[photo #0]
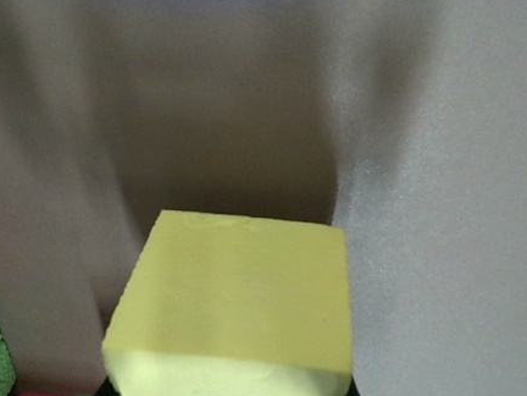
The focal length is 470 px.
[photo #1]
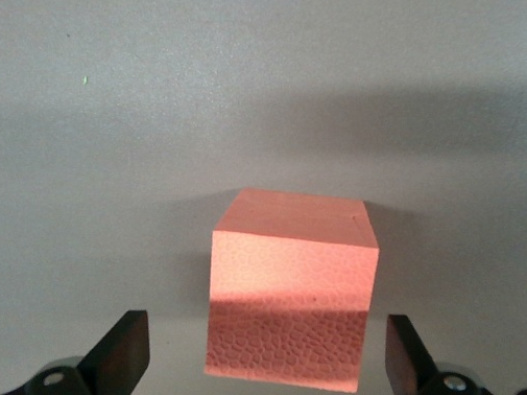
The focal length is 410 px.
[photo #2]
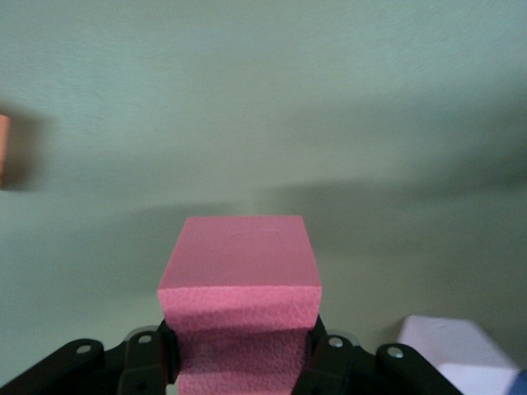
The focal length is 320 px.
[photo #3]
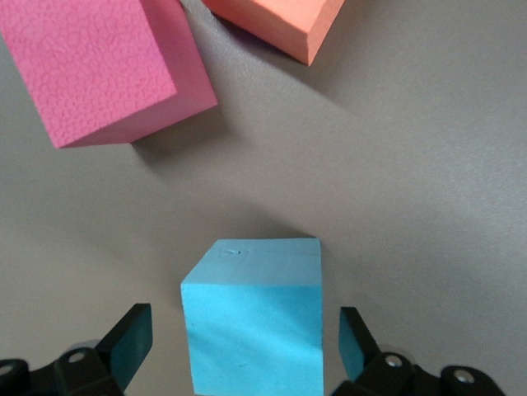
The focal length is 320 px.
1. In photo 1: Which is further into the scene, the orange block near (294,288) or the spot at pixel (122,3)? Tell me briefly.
The spot at pixel (122,3), I'd say.
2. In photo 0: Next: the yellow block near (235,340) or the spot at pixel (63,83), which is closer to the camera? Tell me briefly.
Closer: the yellow block near (235,340)
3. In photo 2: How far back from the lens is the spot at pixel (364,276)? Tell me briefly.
About 29.1 centimeters from the camera.
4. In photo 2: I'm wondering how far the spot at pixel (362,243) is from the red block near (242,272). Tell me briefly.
approx 18.6 centimeters
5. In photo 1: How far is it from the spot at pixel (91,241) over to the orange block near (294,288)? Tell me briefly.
Estimated: 12.6 centimeters.
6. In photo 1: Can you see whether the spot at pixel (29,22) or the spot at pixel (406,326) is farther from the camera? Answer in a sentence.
The more distant is the spot at pixel (29,22).
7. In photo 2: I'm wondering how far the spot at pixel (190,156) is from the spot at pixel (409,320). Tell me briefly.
Around 25.4 centimeters.
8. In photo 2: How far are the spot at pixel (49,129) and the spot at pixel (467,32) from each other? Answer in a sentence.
I get 32.1 centimeters.
